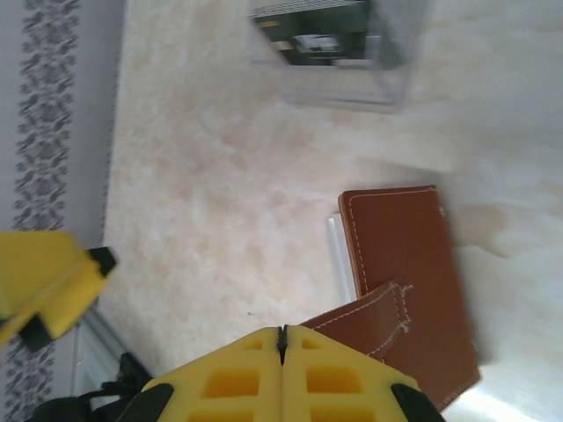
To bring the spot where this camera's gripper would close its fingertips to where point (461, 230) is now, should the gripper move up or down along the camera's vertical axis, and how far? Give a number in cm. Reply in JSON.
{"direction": "up", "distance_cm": 2.6}

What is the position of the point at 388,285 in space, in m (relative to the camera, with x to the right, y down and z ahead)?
(0.045, 0.030, 0.147)

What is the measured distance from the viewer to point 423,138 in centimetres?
20.9

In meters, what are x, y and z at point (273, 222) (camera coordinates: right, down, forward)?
(-0.007, 0.007, 0.297)

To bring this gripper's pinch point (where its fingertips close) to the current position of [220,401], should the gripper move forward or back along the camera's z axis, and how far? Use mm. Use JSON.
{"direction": "back", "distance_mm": 36}

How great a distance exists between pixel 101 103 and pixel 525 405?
26.40 inches

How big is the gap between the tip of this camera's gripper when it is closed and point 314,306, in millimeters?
178

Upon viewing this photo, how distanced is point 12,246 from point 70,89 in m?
0.537

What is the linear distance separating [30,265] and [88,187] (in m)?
0.542

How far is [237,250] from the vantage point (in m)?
0.328

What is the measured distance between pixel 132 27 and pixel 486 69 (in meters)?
0.480

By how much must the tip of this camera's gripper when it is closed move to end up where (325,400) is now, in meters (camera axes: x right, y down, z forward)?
(0.007, -0.004, -0.035)

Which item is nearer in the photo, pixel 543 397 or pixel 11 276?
pixel 11 276

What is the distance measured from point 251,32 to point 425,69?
0.177m

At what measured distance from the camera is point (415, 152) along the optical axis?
21.3cm

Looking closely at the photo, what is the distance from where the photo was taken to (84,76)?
567 mm

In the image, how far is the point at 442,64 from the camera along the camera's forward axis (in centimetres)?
20.2

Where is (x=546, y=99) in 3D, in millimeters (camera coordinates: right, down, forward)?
(130, -57, 168)

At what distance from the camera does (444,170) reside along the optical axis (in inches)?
7.92

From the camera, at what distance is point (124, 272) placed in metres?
0.504

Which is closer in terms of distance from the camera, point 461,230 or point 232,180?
point 461,230

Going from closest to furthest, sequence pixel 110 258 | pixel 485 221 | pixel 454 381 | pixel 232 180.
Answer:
pixel 454 381 → pixel 485 221 → pixel 110 258 → pixel 232 180

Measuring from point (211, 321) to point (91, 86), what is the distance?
465 millimetres

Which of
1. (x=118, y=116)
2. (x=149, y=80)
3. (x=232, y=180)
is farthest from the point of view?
(x=118, y=116)

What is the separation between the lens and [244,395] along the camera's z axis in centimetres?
7.1

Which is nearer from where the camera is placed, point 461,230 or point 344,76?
point 461,230

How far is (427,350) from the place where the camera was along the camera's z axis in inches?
6.10
